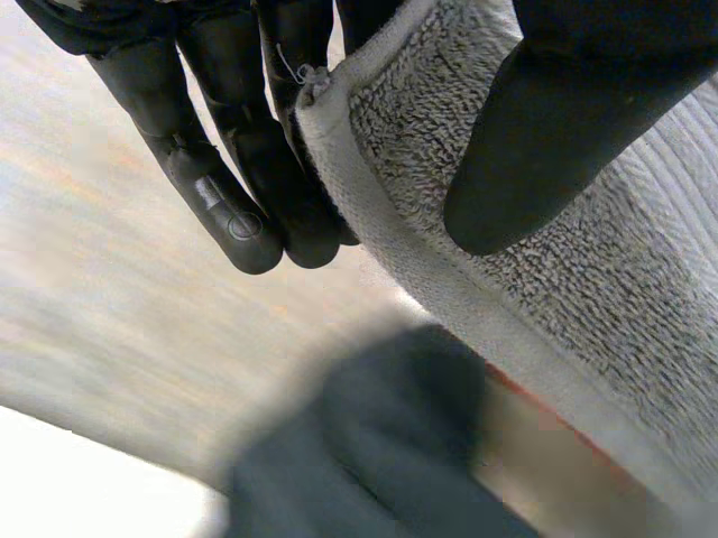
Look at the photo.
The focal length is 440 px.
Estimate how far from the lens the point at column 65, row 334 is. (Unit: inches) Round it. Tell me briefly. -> Its depth is about 20 inches.
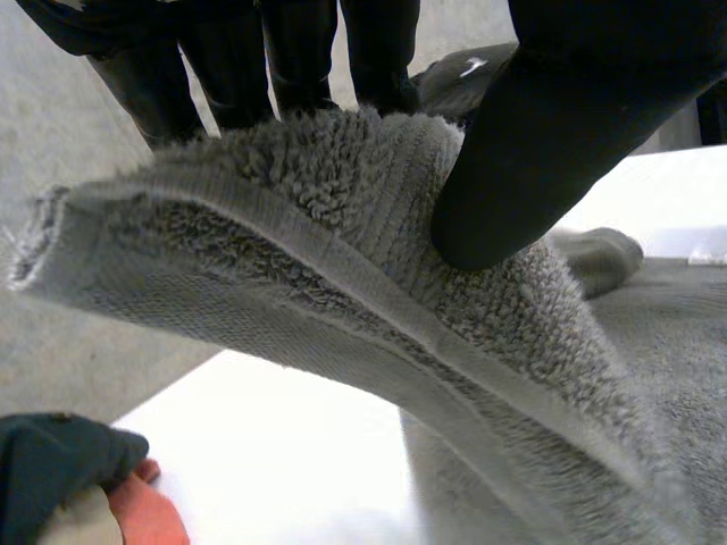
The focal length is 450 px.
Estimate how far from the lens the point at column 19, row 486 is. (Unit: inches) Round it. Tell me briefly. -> Its depth is about 11 inches.
